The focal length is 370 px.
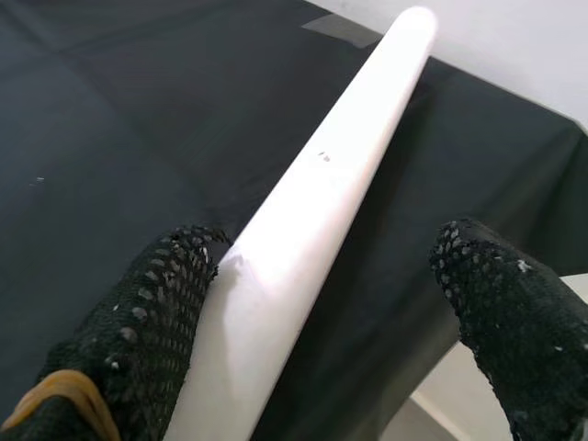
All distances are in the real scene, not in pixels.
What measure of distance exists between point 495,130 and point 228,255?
206 millimetres

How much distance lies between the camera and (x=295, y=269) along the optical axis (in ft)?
0.35

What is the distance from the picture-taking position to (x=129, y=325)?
0.200 ft

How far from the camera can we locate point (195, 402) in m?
0.08

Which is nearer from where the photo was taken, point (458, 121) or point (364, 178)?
point (364, 178)

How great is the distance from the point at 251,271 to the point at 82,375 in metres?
0.05

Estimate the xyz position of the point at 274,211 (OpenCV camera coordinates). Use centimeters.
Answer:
(-0.6, -0.2, 12.4)

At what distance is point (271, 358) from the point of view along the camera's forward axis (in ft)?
0.31

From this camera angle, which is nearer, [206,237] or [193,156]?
[206,237]

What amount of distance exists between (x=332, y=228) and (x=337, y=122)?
0.181 ft

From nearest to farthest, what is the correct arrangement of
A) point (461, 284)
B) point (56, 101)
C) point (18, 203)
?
point (461, 284), point (18, 203), point (56, 101)

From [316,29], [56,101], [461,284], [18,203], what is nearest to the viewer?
[461,284]

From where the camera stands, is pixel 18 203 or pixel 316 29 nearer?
pixel 18 203

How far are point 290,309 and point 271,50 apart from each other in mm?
272

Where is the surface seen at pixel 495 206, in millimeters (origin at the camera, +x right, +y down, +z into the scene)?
(107, -5, 196)

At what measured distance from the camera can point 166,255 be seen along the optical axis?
79mm

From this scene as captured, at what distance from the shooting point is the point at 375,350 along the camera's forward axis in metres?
0.14

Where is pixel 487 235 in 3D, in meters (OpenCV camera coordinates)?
(0.044, 0.004, 0.085)

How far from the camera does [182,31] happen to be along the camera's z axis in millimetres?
337

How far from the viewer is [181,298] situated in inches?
3.14

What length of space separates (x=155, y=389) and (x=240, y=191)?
0.14 metres

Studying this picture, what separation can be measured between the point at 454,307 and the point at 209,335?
0.06 meters

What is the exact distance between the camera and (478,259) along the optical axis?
3.19 inches
